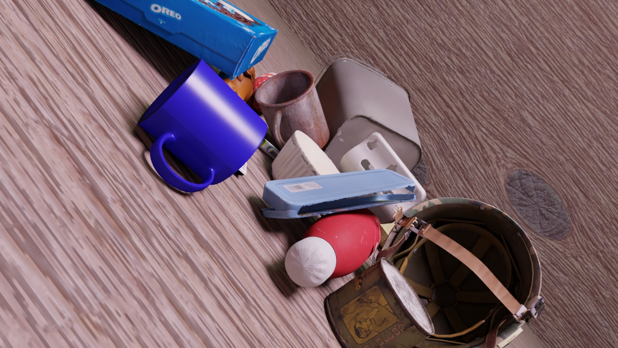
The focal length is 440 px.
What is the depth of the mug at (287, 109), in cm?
66.4
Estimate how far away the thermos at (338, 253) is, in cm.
50.3
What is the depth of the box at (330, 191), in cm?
52.5
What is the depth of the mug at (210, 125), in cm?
39.5
